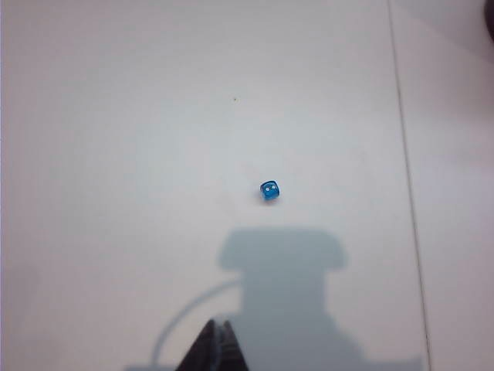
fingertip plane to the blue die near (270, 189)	6.2 in
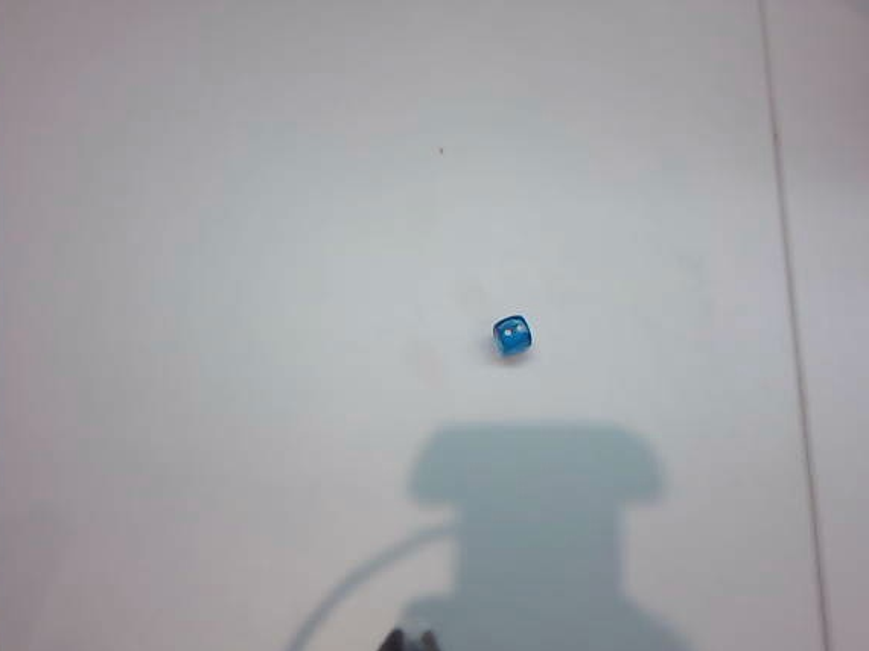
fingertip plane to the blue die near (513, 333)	6.3 in
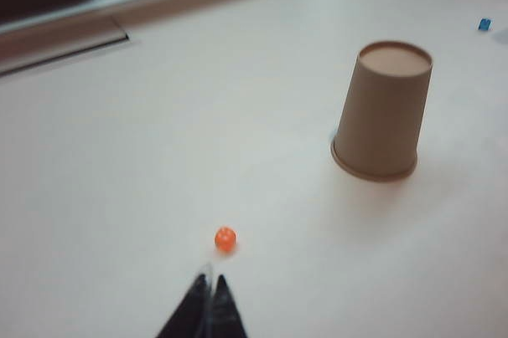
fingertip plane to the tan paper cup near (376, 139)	7.5 in
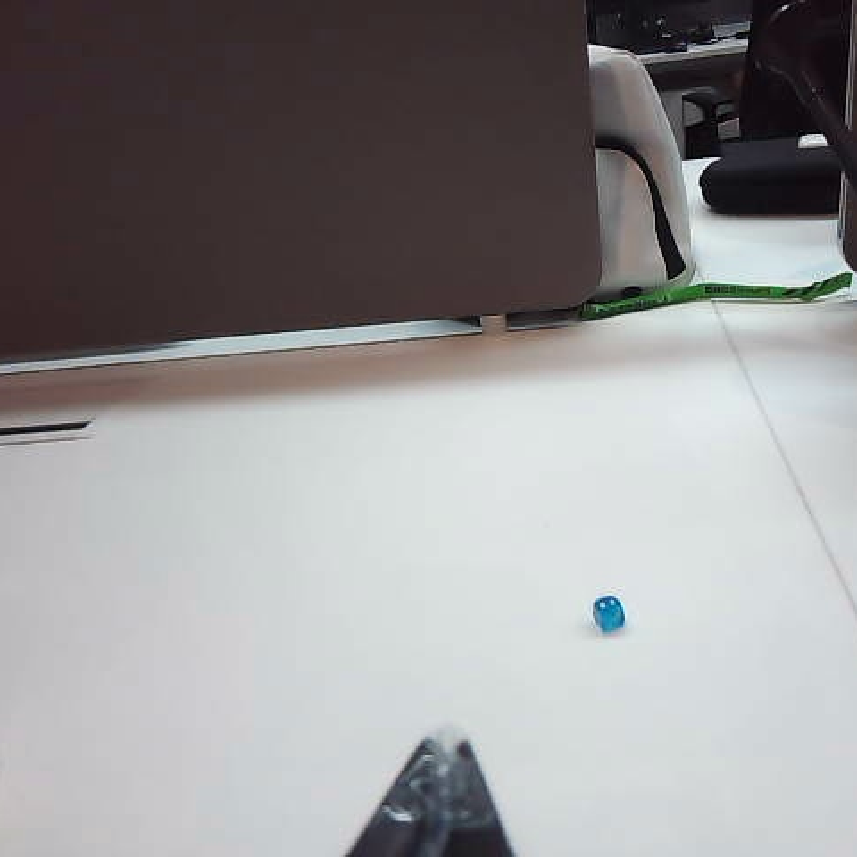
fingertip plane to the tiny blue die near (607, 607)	8.3 in
